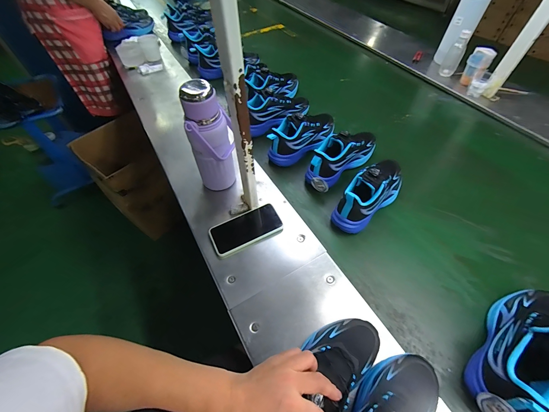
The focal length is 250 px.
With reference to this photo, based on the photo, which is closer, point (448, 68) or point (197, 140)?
point (197, 140)

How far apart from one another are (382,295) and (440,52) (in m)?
1.04

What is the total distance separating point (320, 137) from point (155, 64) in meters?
0.82

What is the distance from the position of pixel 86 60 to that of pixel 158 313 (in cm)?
127.8

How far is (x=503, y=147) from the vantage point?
78.2cm

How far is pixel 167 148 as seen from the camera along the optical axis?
0.77 m

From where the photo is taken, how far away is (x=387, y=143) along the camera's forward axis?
2.652ft

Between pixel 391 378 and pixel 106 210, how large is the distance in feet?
5.80

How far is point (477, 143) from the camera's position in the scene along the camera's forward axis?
32.00 inches

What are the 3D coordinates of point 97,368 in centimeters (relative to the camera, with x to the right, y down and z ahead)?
(-18.8, 17.3, 27.0)

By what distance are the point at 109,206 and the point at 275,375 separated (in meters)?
1.69

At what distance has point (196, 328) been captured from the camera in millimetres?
1480

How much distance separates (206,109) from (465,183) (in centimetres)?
74.6

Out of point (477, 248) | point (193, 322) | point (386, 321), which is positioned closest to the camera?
point (386, 321)

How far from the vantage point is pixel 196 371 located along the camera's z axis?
30.7cm

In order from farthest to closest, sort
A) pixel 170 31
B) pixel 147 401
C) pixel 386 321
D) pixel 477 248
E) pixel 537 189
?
pixel 170 31
pixel 537 189
pixel 477 248
pixel 386 321
pixel 147 401

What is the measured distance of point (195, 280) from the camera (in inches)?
59.60

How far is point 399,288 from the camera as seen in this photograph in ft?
1.72

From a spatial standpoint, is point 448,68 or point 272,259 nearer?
point 272,259

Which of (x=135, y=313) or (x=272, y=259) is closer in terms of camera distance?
(x=272, y=259)

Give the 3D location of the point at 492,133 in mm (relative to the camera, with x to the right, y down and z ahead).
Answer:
(703, -232, 815)

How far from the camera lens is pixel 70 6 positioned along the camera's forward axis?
102.8 centimetres

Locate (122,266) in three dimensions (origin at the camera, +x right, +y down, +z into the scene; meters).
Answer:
(-0.823, 0.330, 1.373)
